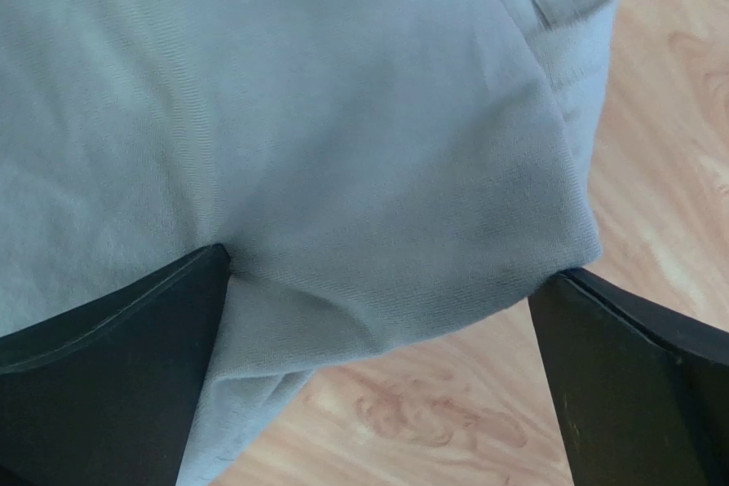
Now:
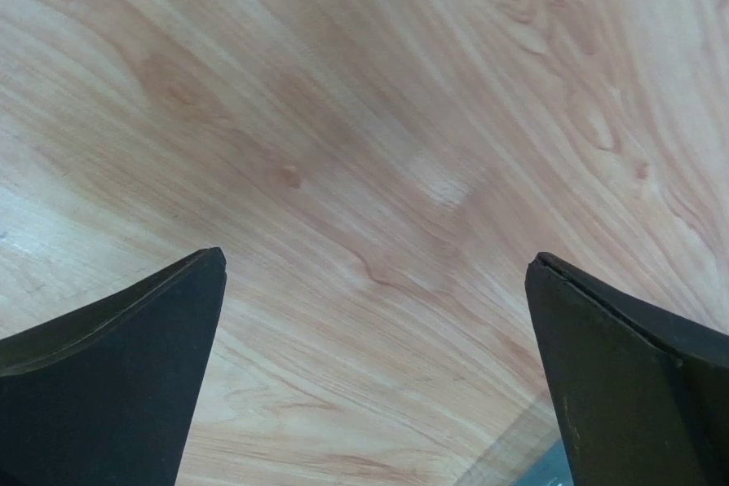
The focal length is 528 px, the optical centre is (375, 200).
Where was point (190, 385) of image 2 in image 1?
on the gripper
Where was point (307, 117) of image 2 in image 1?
out of view
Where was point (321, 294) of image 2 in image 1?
out of view
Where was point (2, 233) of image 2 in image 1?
out of view
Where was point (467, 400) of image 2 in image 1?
out of view
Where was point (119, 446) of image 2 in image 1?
on the gripper
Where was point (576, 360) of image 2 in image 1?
on the gripper
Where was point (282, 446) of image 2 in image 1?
out of view
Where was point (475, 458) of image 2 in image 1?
out of view
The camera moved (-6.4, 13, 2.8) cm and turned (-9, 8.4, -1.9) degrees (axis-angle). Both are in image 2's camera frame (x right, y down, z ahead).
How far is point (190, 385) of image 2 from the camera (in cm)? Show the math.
Match in image 1: it moves with the camera, so can't triangulate
Depth by eye ~ 12.4 cm
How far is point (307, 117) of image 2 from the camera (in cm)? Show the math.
Match in image 1: out of view, so can't triangulate
Depth by eye ~ 17.4 cm
